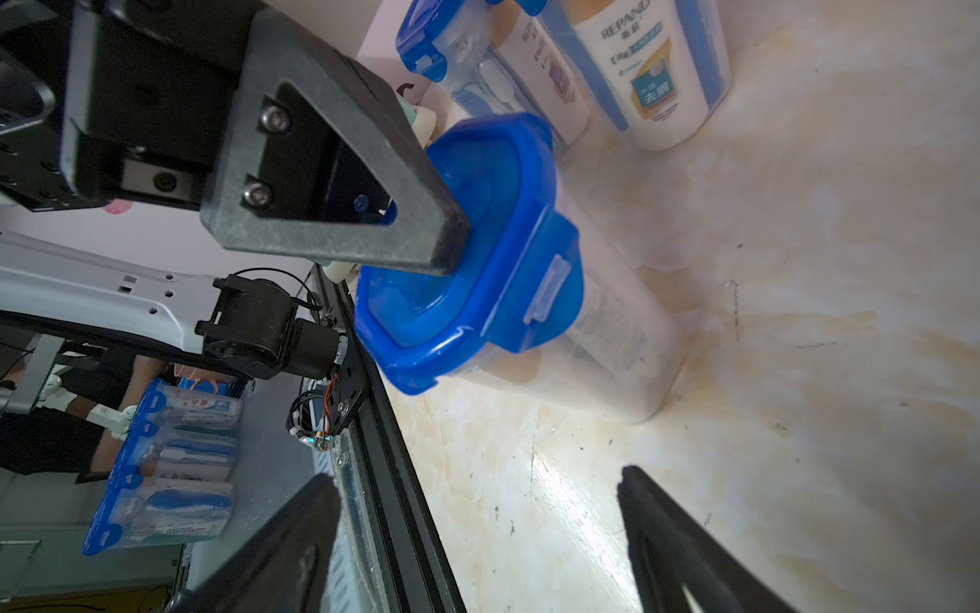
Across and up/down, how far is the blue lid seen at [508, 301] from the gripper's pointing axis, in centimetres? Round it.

right: 1, up: 5

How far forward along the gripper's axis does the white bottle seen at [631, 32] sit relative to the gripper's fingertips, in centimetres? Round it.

14

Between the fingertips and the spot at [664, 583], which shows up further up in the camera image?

the fingertips

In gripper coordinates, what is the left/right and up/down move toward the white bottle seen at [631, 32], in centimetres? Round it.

right: 7, up: 12

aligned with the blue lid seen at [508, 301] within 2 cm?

nope

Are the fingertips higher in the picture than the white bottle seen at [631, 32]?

nope

